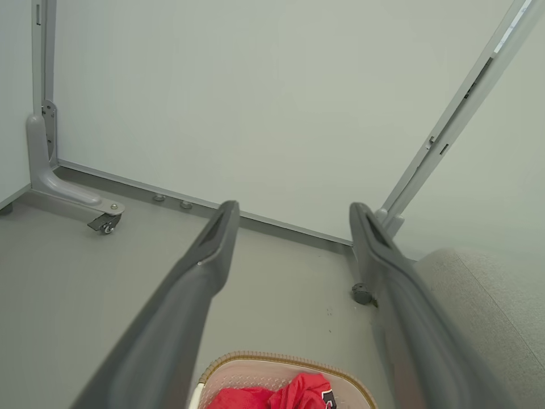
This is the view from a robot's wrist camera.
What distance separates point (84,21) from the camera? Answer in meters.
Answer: 0.583m
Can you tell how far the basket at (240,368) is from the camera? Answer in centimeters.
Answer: 45.5cm
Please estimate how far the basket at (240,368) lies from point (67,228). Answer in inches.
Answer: 21.8in
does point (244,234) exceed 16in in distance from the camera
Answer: Yes
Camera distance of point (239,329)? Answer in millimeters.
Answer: 640mm
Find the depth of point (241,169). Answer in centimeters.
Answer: 78.8cm
